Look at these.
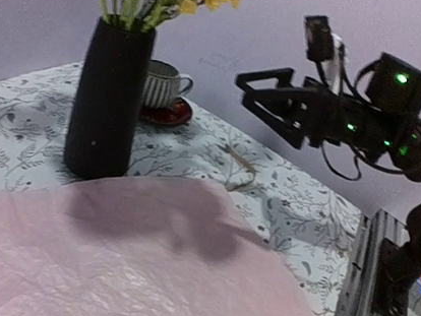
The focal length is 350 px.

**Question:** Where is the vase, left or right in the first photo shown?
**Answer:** left

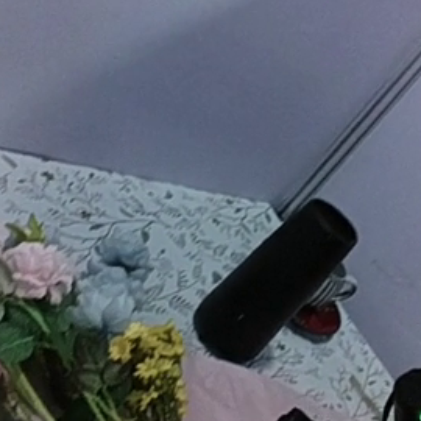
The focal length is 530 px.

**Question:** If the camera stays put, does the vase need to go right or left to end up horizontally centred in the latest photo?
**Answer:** left

